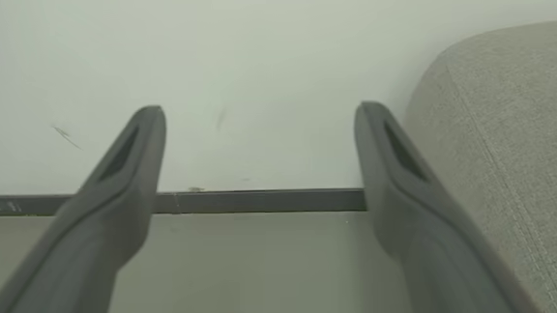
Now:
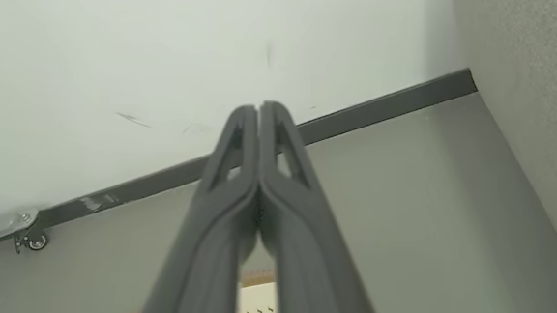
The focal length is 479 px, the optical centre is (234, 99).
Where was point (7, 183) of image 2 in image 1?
out of view
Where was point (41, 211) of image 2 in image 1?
out of view
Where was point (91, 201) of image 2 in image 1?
out of view
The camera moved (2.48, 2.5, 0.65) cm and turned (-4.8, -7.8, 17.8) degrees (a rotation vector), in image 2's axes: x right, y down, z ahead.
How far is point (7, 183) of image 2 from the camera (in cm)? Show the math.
Same point in image 1: out of view, so can't triangulate
Estimated depth ~ 91.2 cm
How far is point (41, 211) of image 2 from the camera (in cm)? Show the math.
Same point in image 1: out of view, so can't triangulate
Estimated depth ~ 95.3 cm
